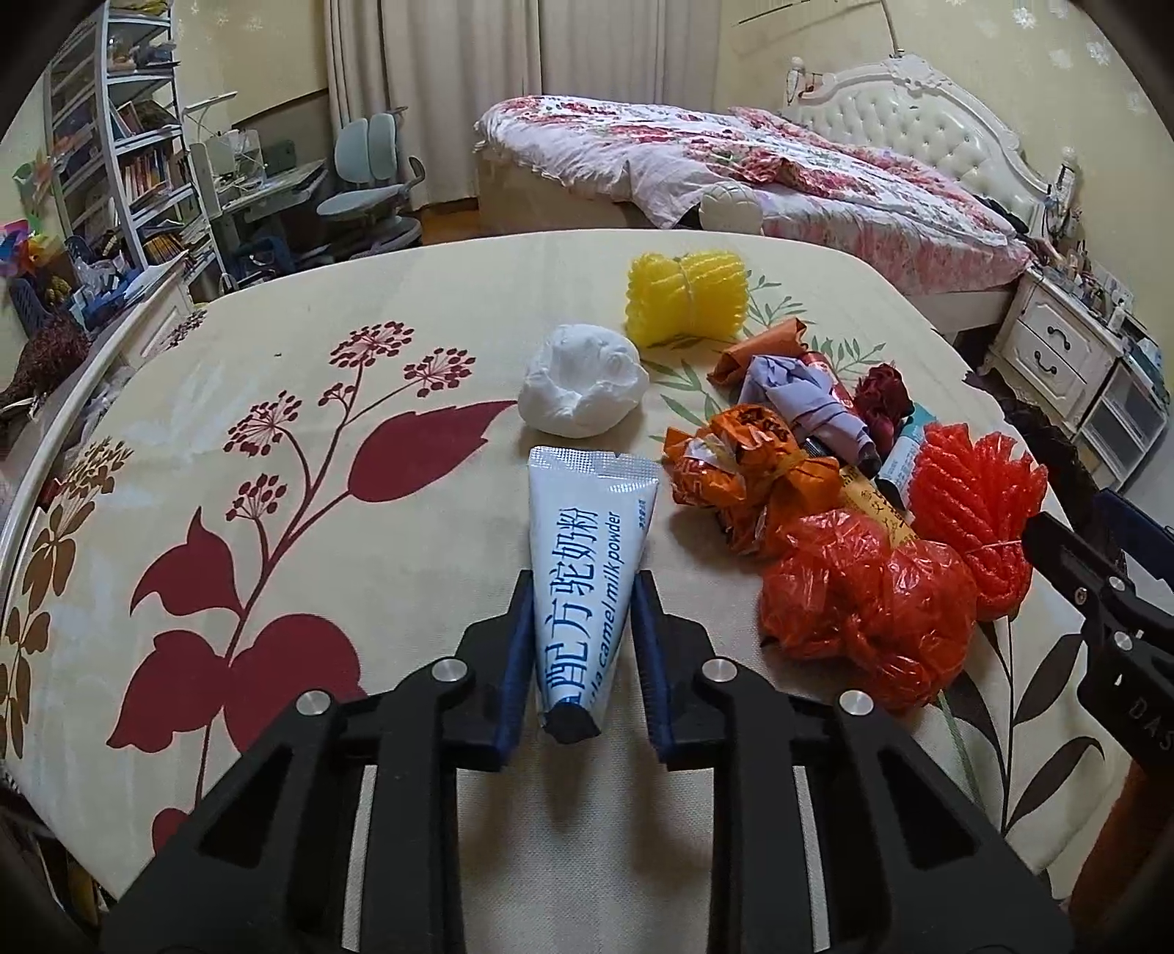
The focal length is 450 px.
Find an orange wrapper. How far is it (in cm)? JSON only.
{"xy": [749, 470], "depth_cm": 14.3}
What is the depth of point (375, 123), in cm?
155.7
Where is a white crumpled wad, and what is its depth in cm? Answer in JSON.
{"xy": [584, 379], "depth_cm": 17.4}
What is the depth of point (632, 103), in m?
2.181
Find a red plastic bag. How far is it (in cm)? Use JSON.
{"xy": [859, 595], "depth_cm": 11.0}
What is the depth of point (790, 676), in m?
0.124
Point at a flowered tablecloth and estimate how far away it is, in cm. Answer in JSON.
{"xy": [293, 514], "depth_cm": 16.6}
